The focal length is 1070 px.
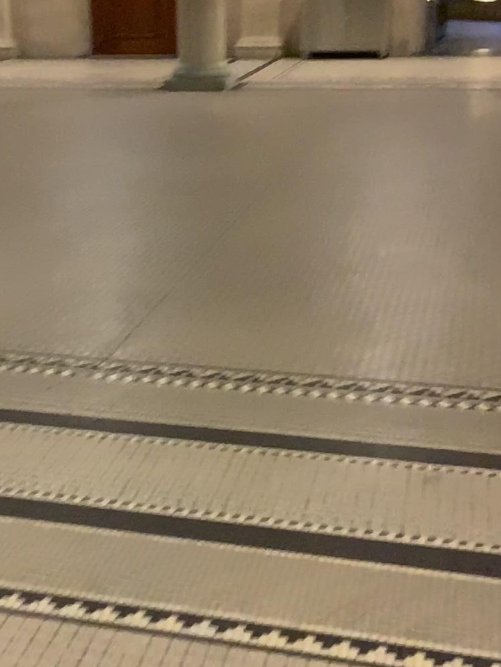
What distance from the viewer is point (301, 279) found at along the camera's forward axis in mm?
4933

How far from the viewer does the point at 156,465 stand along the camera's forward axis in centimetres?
324

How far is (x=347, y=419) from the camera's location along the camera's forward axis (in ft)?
11.7

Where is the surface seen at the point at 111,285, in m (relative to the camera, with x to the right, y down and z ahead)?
(-0.64, -0.22, 4.86)

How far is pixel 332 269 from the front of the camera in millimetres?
5047

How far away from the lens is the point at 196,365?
4047 millimetres

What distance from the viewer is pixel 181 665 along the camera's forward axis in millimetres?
2298

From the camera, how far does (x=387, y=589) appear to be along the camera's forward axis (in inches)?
102

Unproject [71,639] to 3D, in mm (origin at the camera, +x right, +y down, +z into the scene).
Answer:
(-401, 689, 2364)

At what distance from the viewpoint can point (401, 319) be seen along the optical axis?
176 inches

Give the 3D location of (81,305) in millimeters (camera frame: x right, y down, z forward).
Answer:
(-740, -126, 4637)

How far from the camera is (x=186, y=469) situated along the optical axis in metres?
3.21
